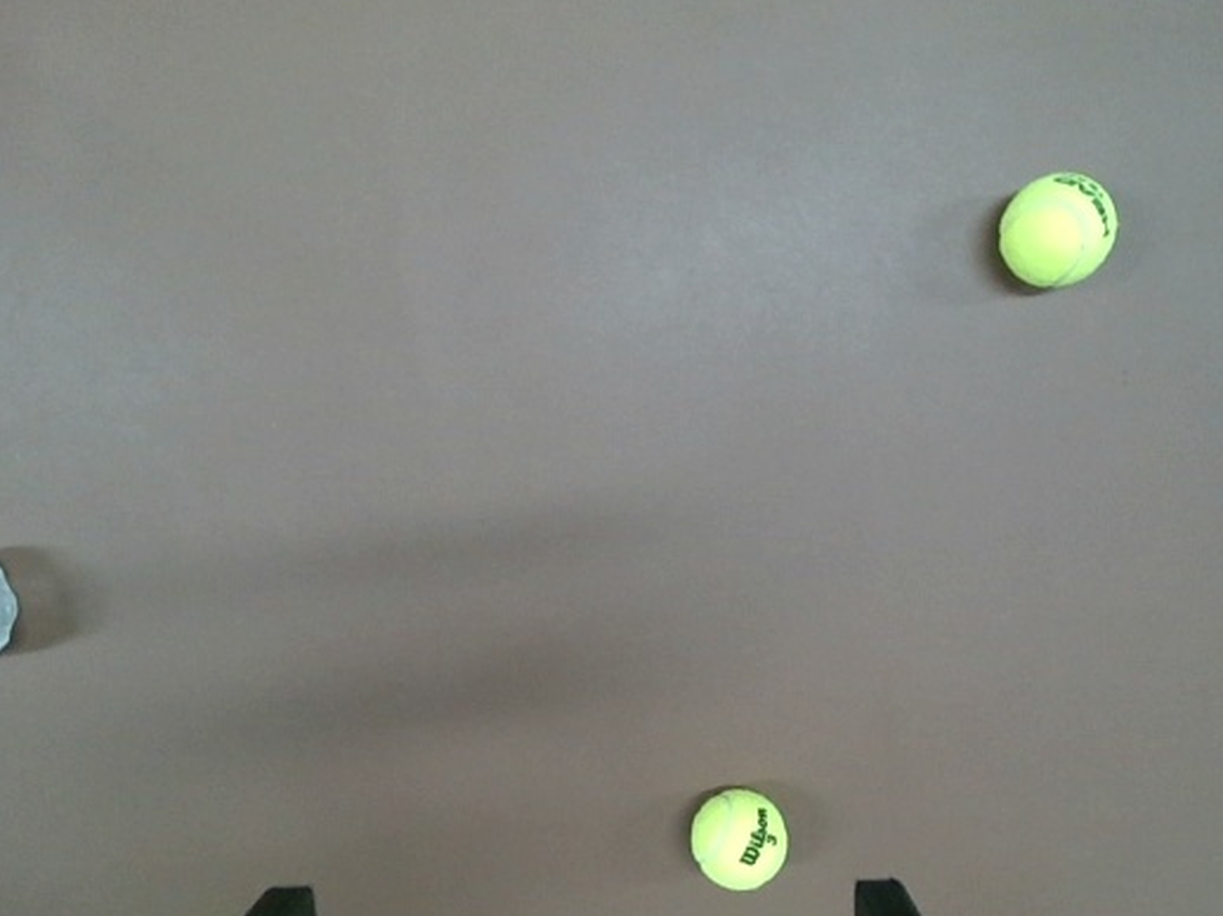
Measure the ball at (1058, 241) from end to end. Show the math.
Physical span ≈ 6.6 cm
Edge pixels: (1058, 173), (1058, 286)
Span in pixels = 286 − 173 = 113 px
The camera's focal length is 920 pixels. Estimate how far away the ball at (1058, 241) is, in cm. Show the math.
Depth = focal length × physical span ÷ span in pixels = 920 × 6.6 ÷ 113 = 53.7 cm
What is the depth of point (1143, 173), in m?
0.585
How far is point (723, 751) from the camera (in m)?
0.672
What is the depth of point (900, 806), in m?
0.683
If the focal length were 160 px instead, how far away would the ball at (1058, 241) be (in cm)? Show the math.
Depth = focal length × physical span ÷ span in pixels = 160 × 6.6 ÷ 113 = 9.3 cm
